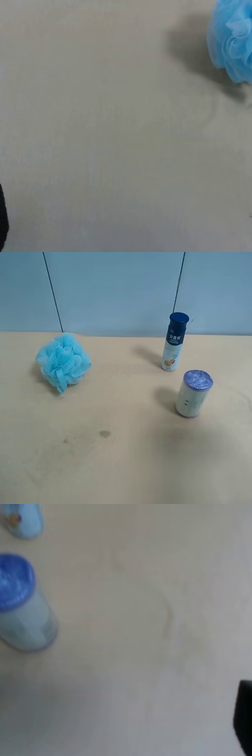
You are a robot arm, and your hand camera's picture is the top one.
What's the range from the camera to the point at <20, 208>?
About 362 mm
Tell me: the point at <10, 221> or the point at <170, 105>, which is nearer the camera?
The point at <10, 221>
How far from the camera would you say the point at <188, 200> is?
About 372 mm
